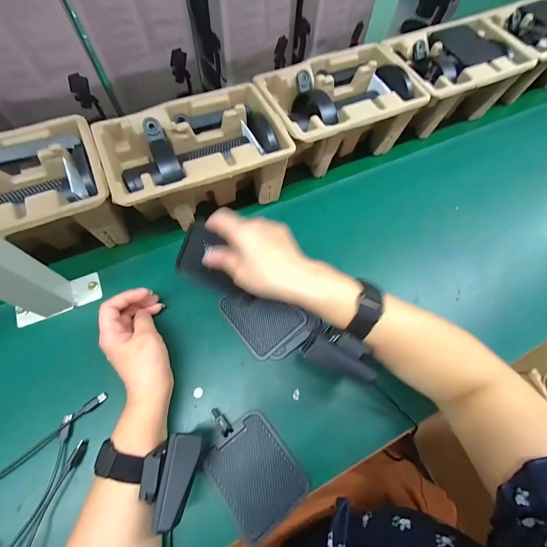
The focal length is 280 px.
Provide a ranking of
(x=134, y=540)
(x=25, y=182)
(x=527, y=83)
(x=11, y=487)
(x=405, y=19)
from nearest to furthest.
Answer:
(x=134, y=540) → (x=11, y=487) → (x=25, y=182) → (x=527, y=83) → (x=405, y=19)

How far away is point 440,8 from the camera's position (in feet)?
1.86

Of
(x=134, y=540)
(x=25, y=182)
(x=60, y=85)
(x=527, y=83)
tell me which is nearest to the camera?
(x=134, y=540)

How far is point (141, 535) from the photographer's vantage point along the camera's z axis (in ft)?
0.78

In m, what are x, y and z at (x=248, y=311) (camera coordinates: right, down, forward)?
(-0.032, 0.049, 0.366)

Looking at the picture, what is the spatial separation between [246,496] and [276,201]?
15.12 inches

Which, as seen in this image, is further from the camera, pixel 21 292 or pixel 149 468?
pixel 21 292

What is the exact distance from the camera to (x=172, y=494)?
236mm

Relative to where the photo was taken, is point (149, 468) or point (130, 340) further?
point (130, 340)

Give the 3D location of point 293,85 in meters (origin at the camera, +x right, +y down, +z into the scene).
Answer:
(0.031, -0.284, 0.427)

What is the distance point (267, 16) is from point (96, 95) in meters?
0.30

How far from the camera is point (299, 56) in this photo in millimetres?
520

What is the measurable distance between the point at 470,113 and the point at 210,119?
0.50 m

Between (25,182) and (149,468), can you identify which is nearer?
(149,468)

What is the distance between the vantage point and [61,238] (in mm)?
378

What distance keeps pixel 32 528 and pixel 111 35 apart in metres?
0.60

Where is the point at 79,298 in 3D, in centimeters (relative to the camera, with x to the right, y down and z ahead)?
(-24.9, 3.2, 36.2)

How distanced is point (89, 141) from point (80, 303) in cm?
20.1

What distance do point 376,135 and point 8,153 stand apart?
0.53 m

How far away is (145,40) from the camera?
1.399ft

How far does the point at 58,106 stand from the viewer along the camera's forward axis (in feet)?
1.41

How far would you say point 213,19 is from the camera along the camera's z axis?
16.59 inches

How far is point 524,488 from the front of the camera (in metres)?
0.18
